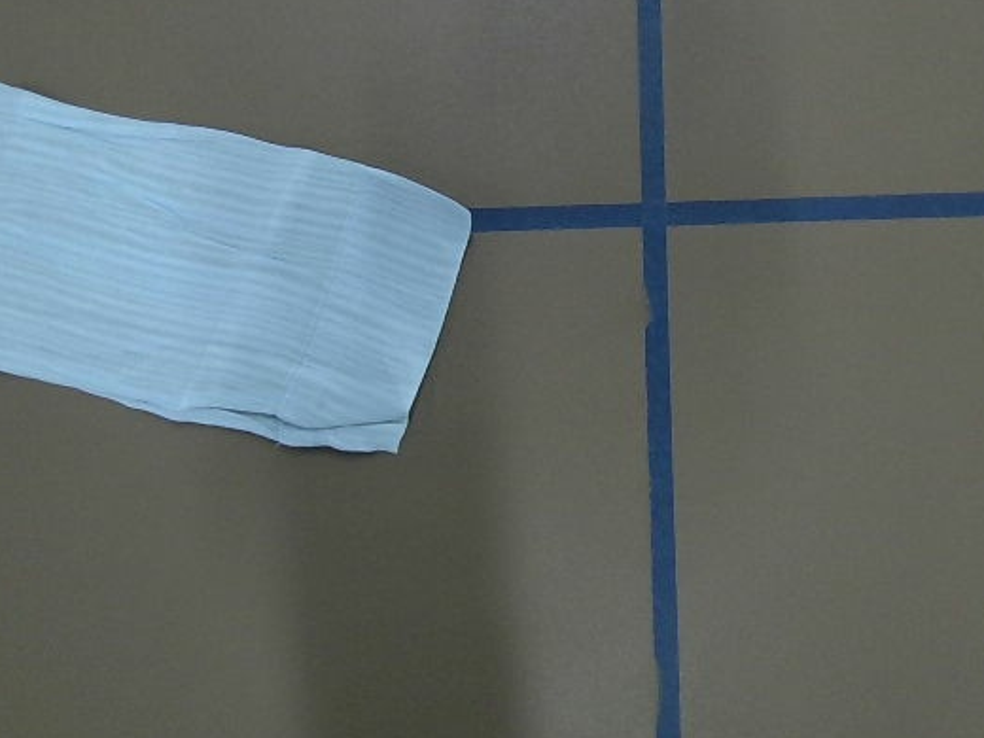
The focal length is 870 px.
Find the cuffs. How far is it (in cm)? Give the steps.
Location: (373, 307)
Edges: (331, 444), (425, 190)
Apparent size = sqrt((425 - 331)^2 + (444 - 190)^2) = 271 px
Real size ≈ 11.1 cm
Depth = focal length * real size / apparent size = 870 * 11.1 / 271 = 35.6 cm
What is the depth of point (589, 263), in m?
0.361
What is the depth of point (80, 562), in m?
0.364
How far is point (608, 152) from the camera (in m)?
0.363
